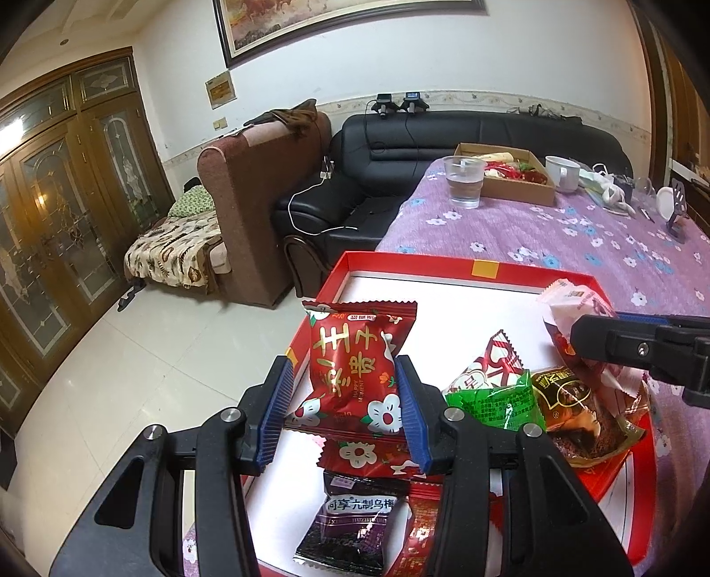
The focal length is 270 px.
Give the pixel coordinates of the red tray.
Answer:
(443, 262)

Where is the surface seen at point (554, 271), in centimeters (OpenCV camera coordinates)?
(19.6, -1.8, 19.6)

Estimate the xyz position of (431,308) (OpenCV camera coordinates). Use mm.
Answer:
(76, 14, 223)

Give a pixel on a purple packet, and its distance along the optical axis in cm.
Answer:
(350, 523), 9.4 cm

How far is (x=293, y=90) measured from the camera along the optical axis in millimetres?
1548

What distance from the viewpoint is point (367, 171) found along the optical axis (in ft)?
4.732

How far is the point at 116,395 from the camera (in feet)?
3.734

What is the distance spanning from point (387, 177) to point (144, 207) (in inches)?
100.56

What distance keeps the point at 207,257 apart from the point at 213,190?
1.463 feet

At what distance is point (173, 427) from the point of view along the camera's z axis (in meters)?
0.967

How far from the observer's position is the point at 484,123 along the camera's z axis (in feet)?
3.670

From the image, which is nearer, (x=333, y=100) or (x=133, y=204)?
(x=333, y=100)

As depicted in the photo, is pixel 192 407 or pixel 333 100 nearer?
pixel 192 407

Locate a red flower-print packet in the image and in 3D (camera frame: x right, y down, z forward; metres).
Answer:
(355, 368), at (0.005, 0.029, 0.100)

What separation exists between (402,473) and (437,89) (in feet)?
5.950

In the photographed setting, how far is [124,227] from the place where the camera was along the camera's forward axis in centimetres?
210.1

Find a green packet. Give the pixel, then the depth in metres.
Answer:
[492,401], 0.102 metres

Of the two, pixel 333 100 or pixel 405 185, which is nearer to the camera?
pixel 405 185

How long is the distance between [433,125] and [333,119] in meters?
0.732

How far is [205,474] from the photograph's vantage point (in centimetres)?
4.9

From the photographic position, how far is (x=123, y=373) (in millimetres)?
1283
